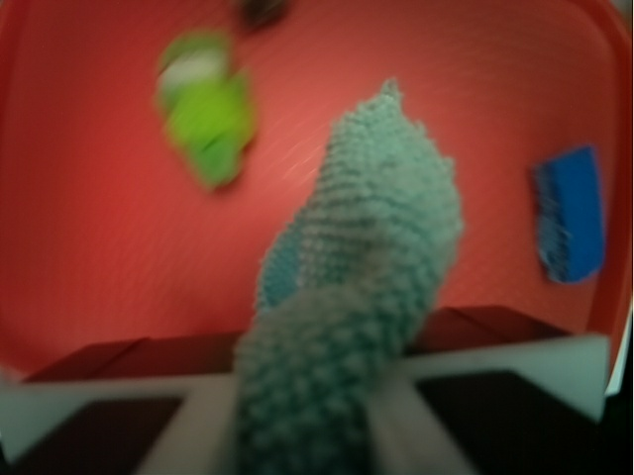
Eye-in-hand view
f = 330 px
Guess how far the point at [238, 142] is from the lens.
A) 164 mm
B) 379 mm
C) 249 mm
-> A
how far away is the point at [136, 180] from the camera in this shot
A) 289 mm
B) 184 mm
-> B
Along the viewing direction, how far away is the point at [48, 308]?
A) 126 mm
B) 191 mm
C) 291 mm
D) 444 mm
-> B
How far does the point at [324, 67] lie from the point of view of this shot?
A) 292 mm
B) 177 mm
C) 480 mm
D) 108 mm
-> B
What distance is the point at [192, 220] from the camera at?
A) 186 mm
B) 308 mm
-> A
Can you estimate how far the point at [48, 308] is from the point at [136, 180]?
A) 55 mm
B) 99 mm
-> B
